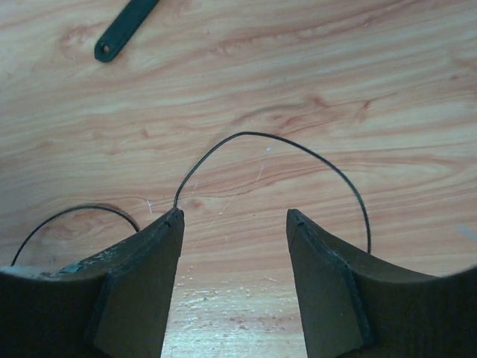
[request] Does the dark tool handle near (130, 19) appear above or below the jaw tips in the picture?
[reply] Above.
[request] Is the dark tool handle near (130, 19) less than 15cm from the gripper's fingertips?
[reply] No.
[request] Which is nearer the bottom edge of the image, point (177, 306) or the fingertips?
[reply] Point (177, 306).
